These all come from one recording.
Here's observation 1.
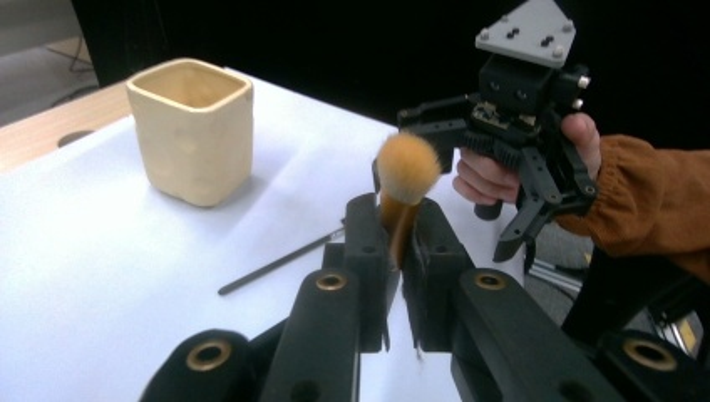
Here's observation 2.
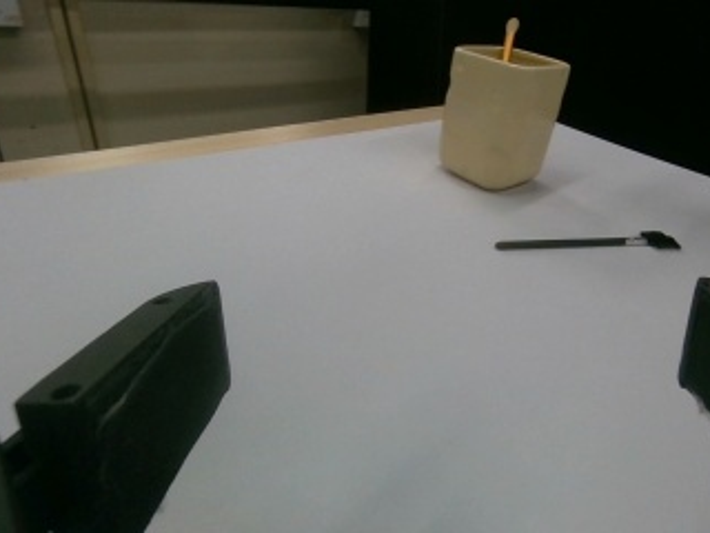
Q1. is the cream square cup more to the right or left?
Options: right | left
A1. right

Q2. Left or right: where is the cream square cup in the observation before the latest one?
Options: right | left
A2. left

